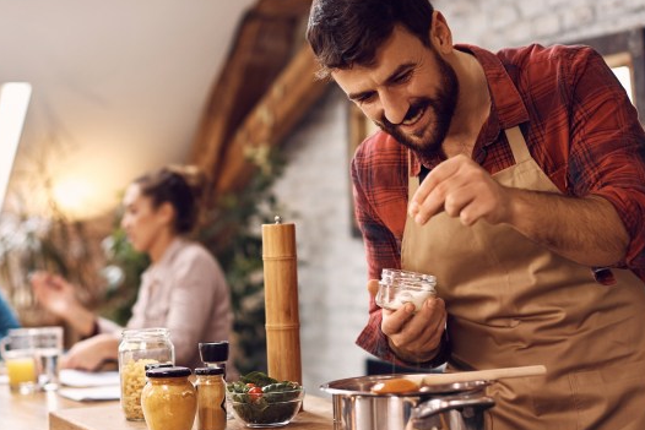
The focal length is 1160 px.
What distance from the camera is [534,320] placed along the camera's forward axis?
2.12 m

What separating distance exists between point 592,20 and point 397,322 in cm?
306

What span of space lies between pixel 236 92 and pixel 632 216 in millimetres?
5274

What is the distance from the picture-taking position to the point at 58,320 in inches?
262

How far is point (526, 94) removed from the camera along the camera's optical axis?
213 centimetres

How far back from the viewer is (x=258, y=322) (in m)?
6.65

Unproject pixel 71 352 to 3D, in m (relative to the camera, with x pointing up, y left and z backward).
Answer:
(-0.44, 0.81, -3.73)

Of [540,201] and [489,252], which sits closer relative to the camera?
[540,201]

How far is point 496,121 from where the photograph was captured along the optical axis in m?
2.14

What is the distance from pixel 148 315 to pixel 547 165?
234 cm

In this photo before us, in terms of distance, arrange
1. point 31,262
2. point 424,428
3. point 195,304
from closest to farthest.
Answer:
point 424,428 < point 195,304 < point 31,262

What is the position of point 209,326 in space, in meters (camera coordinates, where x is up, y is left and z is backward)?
(-0.39, 0.40, -4.08)

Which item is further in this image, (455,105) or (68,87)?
(68,87)

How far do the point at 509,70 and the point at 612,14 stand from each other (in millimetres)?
2626

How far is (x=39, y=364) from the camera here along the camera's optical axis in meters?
3.53

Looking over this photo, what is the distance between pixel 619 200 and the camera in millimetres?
1880

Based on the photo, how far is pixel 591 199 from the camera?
6.15ft

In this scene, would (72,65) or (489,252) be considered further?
(72,65)

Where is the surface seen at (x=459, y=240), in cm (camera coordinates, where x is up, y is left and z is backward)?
(-5, -25, -218)

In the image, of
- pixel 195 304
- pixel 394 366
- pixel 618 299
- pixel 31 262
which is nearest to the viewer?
pixel 618 299

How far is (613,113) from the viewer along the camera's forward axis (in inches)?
79.4

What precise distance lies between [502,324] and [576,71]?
1.56 feet

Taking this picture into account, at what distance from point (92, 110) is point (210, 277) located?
312cm
